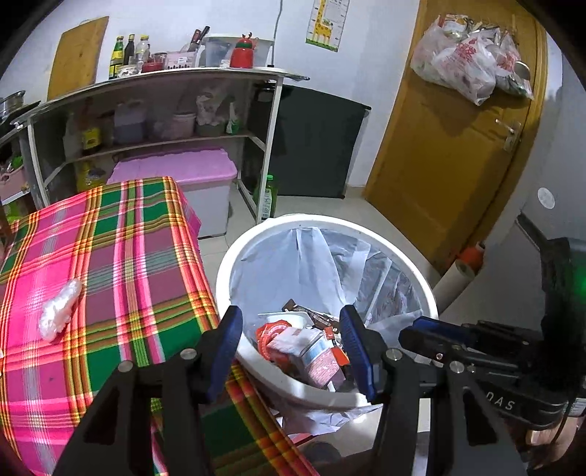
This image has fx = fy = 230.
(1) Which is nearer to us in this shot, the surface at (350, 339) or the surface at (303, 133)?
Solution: surface at (350, 339)
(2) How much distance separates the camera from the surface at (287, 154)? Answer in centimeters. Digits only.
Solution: 118.4
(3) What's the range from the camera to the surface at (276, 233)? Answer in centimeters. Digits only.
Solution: 28.3
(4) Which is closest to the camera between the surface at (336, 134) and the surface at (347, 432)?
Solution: surface at (347, 432)
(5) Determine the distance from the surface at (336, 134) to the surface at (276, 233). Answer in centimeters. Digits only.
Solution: 116.3
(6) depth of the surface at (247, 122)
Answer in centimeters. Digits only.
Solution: 104.7
